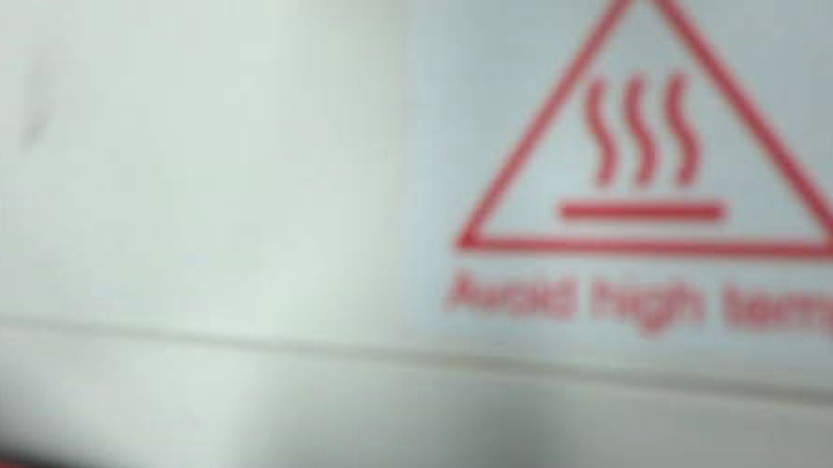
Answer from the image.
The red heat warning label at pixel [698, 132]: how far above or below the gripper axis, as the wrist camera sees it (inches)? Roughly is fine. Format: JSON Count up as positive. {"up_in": 2}
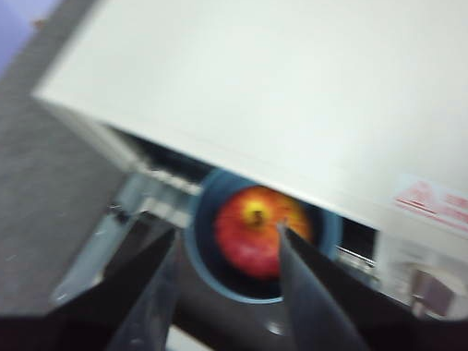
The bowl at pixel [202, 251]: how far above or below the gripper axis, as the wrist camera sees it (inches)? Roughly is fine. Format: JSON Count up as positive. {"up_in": -4}
